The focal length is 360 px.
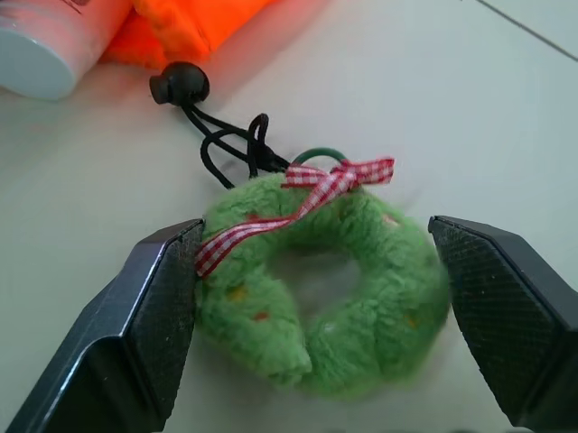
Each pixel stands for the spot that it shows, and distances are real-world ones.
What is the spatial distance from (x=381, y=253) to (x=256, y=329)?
37 mm

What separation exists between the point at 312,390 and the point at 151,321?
0.043m

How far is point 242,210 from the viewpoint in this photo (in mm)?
97

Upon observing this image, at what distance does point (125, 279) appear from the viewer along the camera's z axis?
0.217 ft

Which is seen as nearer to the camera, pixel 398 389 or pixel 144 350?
pixel 144 350

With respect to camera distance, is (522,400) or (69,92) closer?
(522,400)

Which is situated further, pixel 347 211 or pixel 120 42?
pixel 120 42

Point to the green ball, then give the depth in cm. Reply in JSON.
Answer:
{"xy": [380, 326], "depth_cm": 8.4}

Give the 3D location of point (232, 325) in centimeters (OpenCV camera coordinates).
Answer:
(-1.3, 2.6, 8.5)

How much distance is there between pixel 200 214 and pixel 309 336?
0.059 m

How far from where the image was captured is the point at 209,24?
0.448ft

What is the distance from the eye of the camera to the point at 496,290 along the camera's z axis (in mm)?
71

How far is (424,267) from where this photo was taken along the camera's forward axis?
8.8 centimetres

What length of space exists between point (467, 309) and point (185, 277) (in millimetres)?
66

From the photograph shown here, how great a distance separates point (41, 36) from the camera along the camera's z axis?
0.404 ft

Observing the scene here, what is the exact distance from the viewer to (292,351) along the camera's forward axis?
3.19 inches

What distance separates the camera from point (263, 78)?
6.04 inches

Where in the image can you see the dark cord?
(225, 144)

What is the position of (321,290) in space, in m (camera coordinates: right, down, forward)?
(0.011, 0.024, 0.113)
